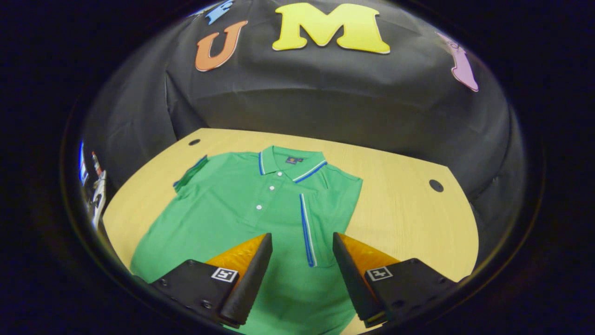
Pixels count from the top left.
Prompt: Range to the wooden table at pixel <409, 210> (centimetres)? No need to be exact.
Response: 24 centimetres

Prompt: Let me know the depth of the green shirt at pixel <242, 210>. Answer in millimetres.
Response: 250 millimetres

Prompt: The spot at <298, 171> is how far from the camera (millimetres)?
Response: 348 millimetres

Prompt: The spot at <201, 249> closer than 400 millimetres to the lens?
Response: yes

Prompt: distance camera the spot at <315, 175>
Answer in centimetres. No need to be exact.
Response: 34 centimetres

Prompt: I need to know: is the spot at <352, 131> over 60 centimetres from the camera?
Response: no

